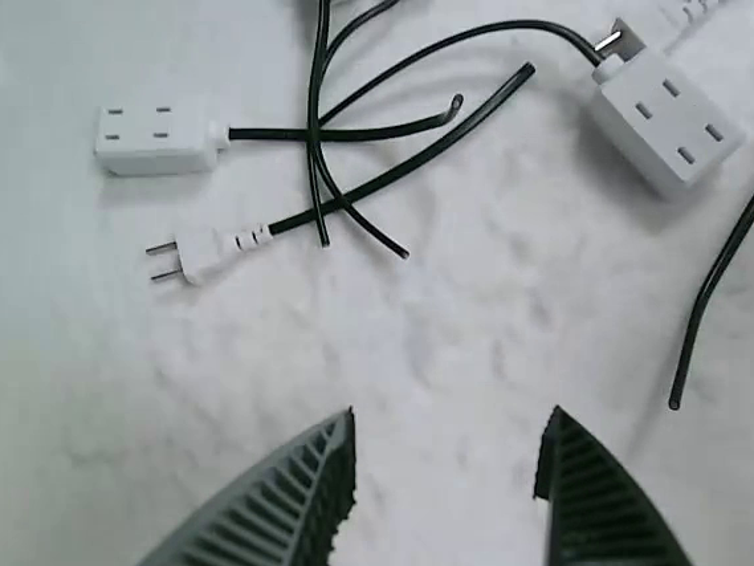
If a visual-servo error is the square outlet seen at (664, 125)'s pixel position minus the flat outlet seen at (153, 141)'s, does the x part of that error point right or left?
Right
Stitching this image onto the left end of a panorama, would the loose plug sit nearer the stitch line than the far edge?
No
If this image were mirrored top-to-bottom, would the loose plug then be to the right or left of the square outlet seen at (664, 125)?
Left
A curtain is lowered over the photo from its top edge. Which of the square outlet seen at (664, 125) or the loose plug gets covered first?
The square outlet
